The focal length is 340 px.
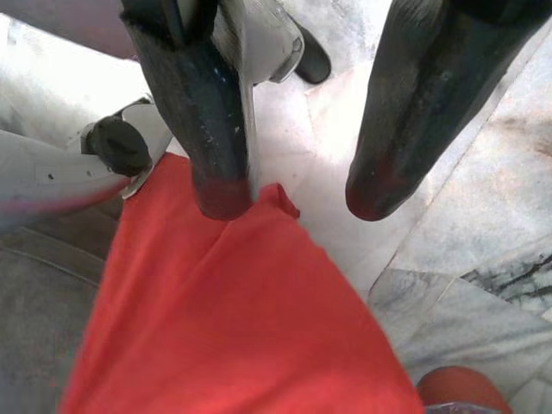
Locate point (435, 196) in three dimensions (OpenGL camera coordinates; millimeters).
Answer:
(329, 33, -706)

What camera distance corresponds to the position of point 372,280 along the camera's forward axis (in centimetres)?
78.9

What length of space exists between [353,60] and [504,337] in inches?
27.85

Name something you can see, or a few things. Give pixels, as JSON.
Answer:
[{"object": "pillow", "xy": [233, 319]}]

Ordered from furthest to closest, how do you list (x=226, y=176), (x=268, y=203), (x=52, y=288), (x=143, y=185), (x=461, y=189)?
(x=461, y=189), (x=268, y=203), (x=52, y=288), (x=143, y=185), (x=226, y=176)

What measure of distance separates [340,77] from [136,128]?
1.406 ft

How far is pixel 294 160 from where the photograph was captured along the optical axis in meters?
0.726

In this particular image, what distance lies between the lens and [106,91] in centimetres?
75.4

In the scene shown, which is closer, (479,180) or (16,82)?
(479,180)

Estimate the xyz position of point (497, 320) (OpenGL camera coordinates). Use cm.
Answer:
(50.2, -24.8, -76.8)

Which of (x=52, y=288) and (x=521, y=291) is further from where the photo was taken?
(x=521, y=291)

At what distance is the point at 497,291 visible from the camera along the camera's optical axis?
29.43 inches

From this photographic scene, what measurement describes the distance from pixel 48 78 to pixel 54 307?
0.586 m

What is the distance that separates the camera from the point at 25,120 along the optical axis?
2.690 feet

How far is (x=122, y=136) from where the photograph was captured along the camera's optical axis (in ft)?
1.134

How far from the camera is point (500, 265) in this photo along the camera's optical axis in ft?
2.386

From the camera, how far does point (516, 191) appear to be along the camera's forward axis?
2.214 ft

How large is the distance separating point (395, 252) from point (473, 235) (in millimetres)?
163
